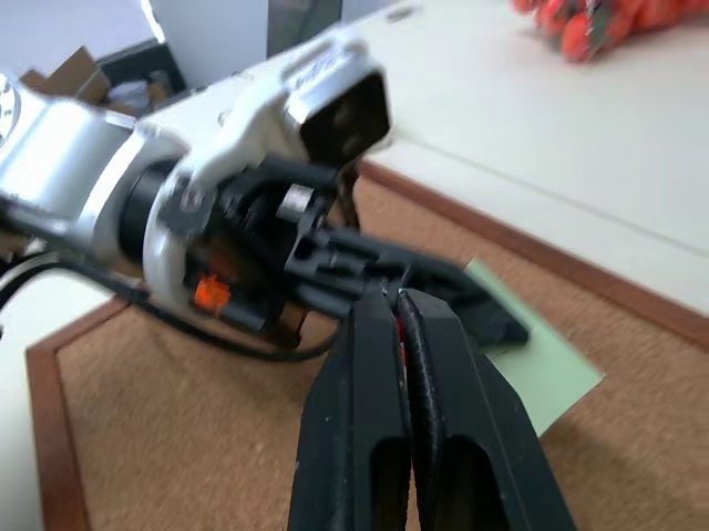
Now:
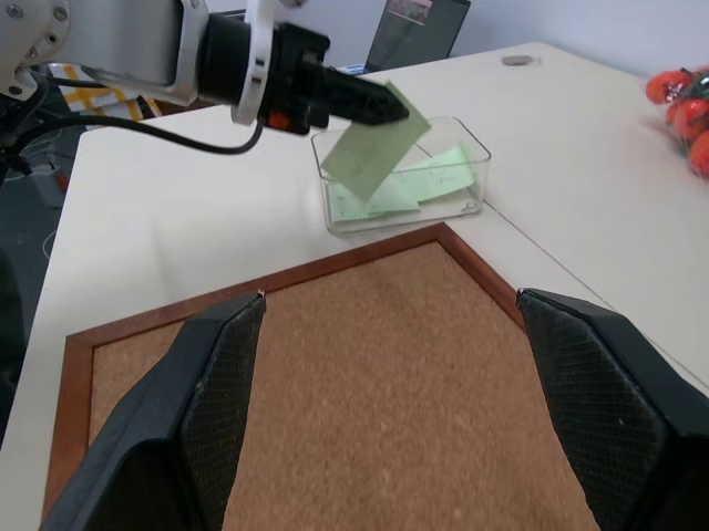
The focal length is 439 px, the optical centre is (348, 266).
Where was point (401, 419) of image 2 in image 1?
hidden
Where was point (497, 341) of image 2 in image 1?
[426, 233]
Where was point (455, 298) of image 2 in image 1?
[382, 211]
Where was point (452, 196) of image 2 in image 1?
hidden
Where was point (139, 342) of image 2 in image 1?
[97, 336]
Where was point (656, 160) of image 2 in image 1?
[536, 60]
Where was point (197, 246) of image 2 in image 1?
hidden
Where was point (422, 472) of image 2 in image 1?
hidden
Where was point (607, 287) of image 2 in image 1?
[514, 167]
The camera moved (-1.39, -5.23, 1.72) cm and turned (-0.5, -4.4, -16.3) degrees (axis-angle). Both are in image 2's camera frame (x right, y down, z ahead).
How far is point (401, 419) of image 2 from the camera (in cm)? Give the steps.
Same point in image 1: hidden, so can't triangulate
Estimated depth: about 23.2 cm
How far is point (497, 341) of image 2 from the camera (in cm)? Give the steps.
Same point in image 1: (426, 233)
Lens distortion: small
Without the rotation = (426, 233) rotated by (0.5, 4.4, 16.3) degrees = (468, 257)
Shift in y = 257 - 341 = -84 px
Pixels from centre = 257 - 266 = -9 px
Depth = (focal length * move down - pixels from centre * move ahead) / shift = (439 * (-5.23) - (-9) * 1.72) / (-84) = (-2295.97 - (-15.48)) / (-84) = -2280.49 / (-84) = 27.1 cm
